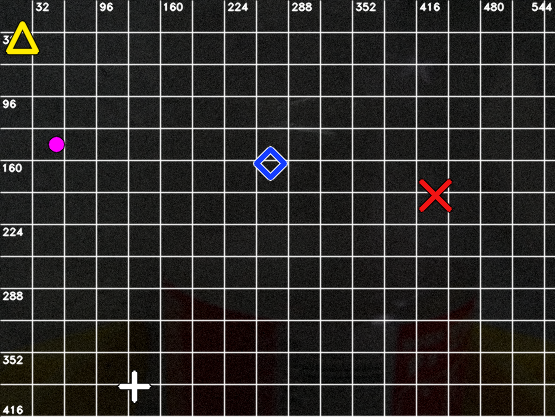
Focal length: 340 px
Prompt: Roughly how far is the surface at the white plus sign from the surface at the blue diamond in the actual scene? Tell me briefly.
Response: Looks like 6.8 centimeters.

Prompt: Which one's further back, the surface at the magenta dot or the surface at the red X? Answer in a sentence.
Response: It would be the surface at the red X.

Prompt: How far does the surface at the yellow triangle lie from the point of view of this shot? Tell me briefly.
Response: About 7.5 centimeters.

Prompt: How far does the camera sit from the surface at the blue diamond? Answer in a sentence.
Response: That's 9.8 centimeters.

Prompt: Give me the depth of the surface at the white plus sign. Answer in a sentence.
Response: Its depth is about 8.6 centimeters.

